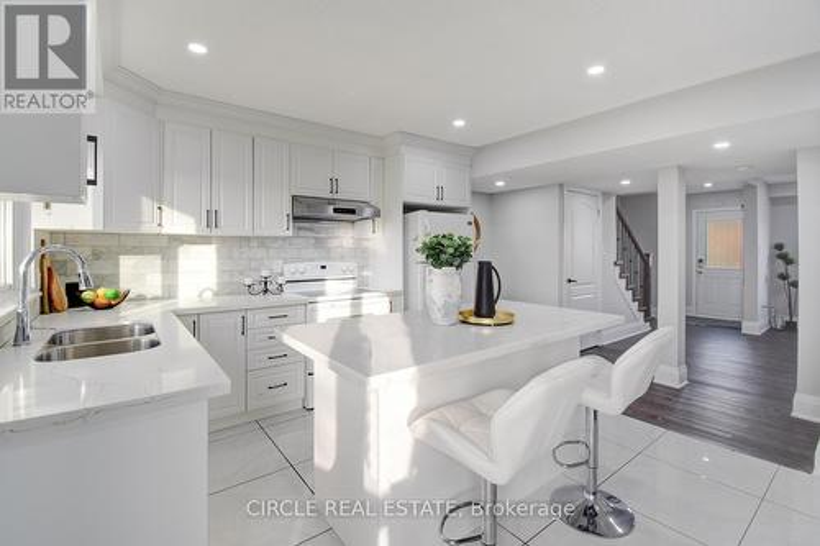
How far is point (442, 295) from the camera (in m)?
2.037
